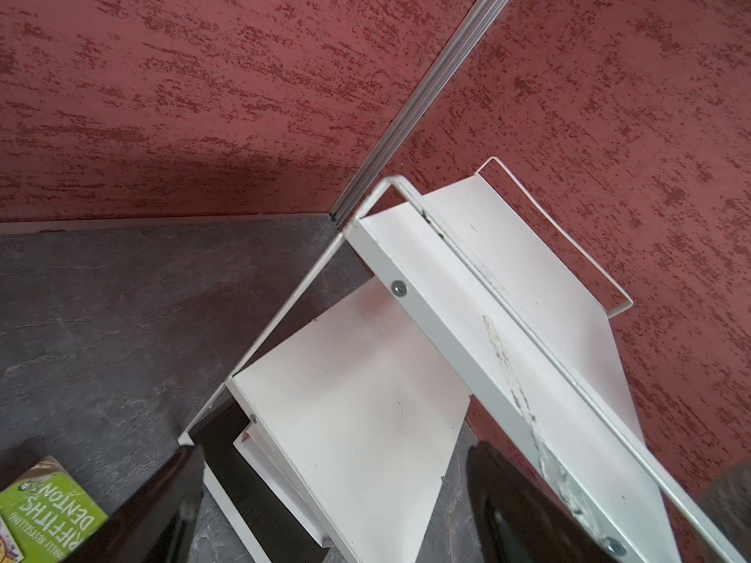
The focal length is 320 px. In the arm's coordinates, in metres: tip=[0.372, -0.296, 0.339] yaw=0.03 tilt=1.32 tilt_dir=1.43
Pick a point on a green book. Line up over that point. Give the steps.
Green book: pixel (30, 526)
Where the gripper would land: below the image
Error right in the image ≈ -0.094 m
Error up in the image ≈ 0.016 m
Image right, in the arm's axes = (cos(yaw), sin(yaw)) = (cos(0.03), sin(0.03)) = (1.000, 0.030)
Image up, in the arm's axes = (-sin(yaw), cos(yaw)) = (-0.030, 1.000)
Move = error right × image right + error up × image up = -0.094 × (1.000, 0.030) + 0.016 × (-0.030, 1.000) = (-0.094, 0.013) m
Goal = tip + move = (0.372, -0.296) + (-0.094, 0.013) = (0.278, -0.283) m
Distance to move = √((-0.094)² + 0.013²) = 0.095 m
Already lined up (within 0.02 m)? 0.095 ≥ 0.02, so no
